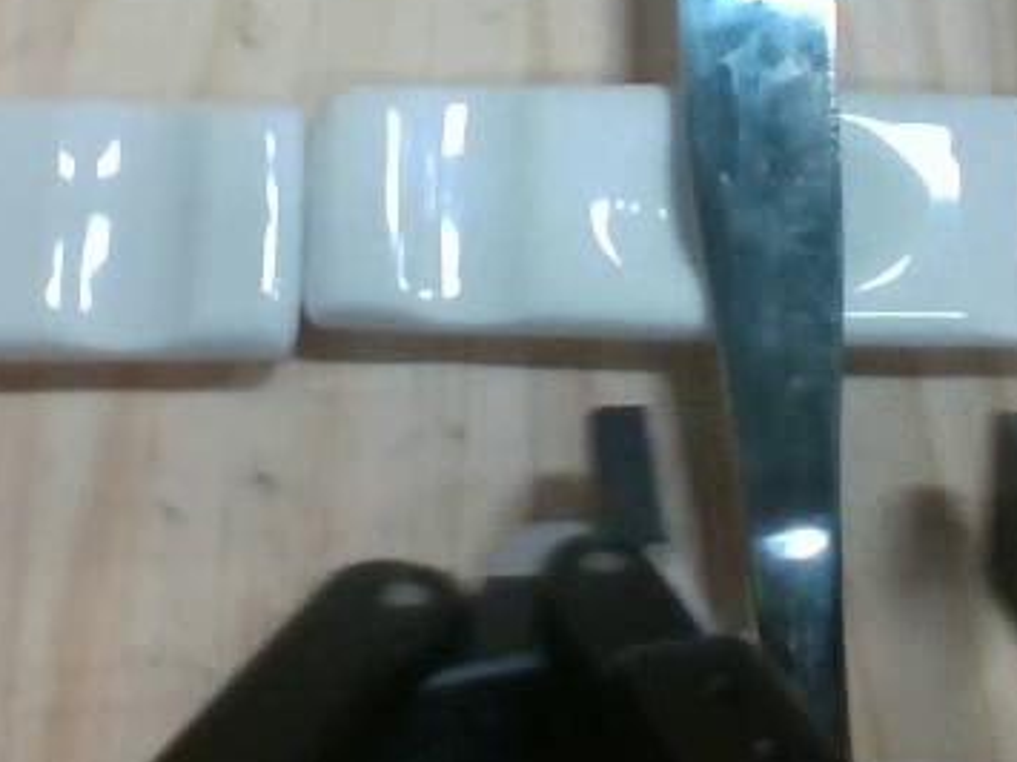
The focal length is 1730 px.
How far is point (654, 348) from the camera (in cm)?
22.7
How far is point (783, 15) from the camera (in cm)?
22.6
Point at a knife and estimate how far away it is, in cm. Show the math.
Location: (757, 7)
Edge pixels: (694, 208), (840, 203)
Size in the image = sqrt((840 - 694)**2 + (208 - 203)**2) = 146 px
True size ~ 1.8 cm
Depth = focal length * true size / size in the image = 1730 * 1.8 / 146 = 21.3 cm
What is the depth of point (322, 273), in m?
0.217
